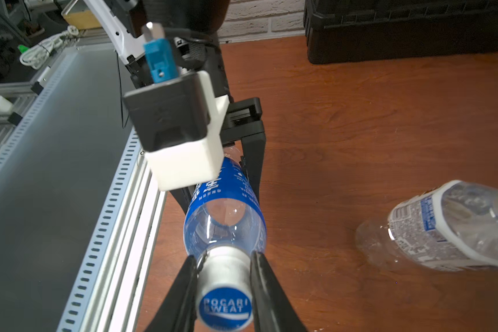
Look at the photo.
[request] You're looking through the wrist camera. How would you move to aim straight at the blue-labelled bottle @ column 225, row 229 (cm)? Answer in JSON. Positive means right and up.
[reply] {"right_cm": -0.1, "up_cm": 0.8}
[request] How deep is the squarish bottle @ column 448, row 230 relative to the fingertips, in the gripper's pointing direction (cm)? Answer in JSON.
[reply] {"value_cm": 5.1}
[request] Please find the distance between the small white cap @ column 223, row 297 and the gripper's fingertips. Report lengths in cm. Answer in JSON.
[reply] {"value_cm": 1.7}
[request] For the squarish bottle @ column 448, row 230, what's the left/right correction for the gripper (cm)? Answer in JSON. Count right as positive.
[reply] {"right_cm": 17.4}
